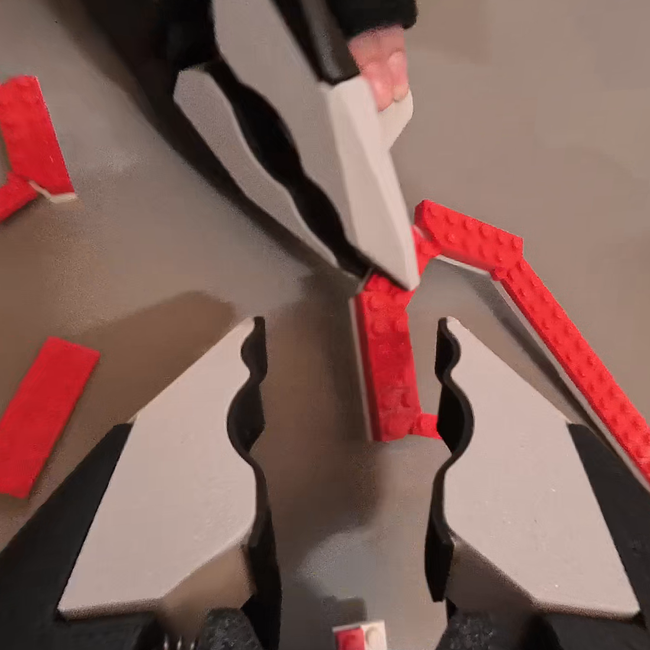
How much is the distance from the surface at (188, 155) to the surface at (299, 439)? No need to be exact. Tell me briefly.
The straight-line distance between the surface at (188, 155) and the surface at (299, 439) is 12 centimetres.
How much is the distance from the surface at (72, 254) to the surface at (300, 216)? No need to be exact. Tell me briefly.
The straight-line distance between the surface at (72, 254) and the surface at (300, 216) is 8 centimetres.
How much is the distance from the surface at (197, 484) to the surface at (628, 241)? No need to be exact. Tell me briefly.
The straight-line distance between the surface at (197, 484) and the surface at (628, 241) is 25 centimetres.
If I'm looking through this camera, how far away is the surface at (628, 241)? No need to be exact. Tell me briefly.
The surface at (628, 241) sits 24 centimetres from the camera.
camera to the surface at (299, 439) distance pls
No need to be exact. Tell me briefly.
The surface at (299, 439) lies at roughly 16 centimetres from the camera.
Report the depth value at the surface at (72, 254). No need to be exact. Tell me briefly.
The z-distance from the camera to the surface at (72, 254) is 18 centimetres.
